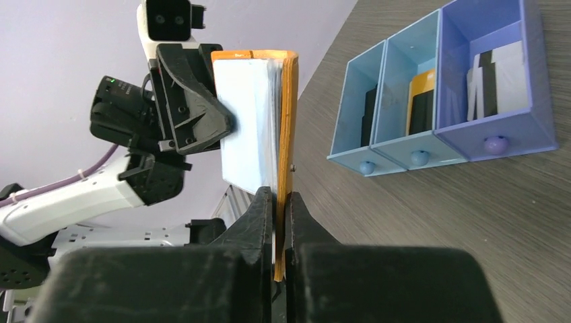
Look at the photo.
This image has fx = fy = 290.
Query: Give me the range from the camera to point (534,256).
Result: 9.5 in
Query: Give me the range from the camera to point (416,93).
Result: 14.9 in
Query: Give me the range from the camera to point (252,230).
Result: 3.6 in
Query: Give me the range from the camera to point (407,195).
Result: 14.2 in
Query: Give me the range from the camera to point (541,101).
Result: 9.6 in
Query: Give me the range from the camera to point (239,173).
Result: 8.7 in
